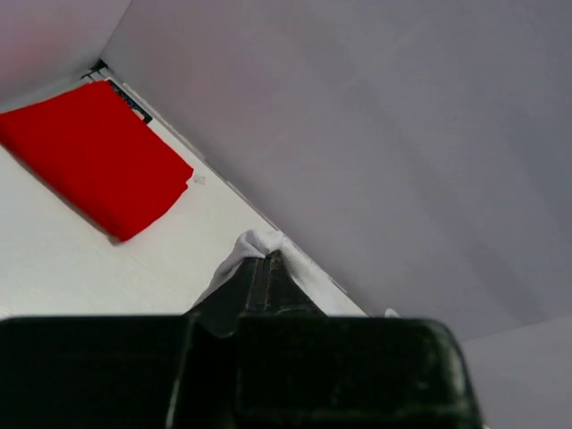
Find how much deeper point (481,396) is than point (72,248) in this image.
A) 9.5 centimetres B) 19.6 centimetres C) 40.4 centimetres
C
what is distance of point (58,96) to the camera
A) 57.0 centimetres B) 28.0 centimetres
A
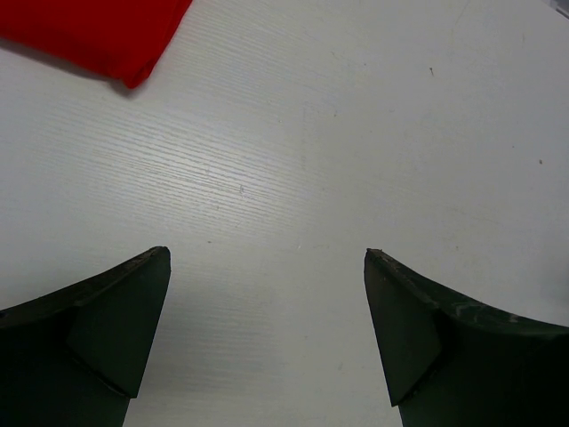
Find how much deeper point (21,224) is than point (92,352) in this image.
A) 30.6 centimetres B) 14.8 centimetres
B
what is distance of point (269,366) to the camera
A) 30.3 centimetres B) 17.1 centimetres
A
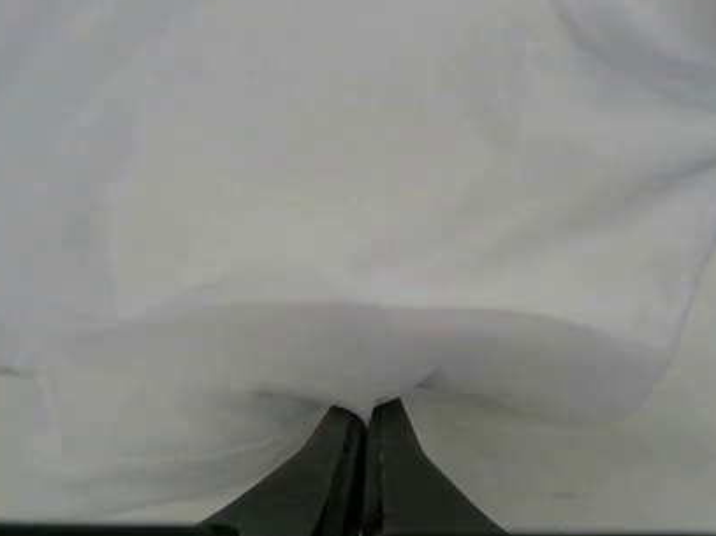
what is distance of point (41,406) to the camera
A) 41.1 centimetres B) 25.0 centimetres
B
